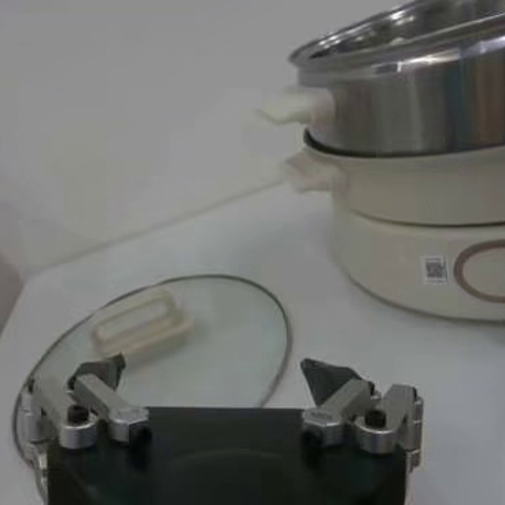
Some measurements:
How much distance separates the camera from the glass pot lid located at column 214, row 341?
The camera is 43.8 cm from the glass pot lid located at column 214, row 341.
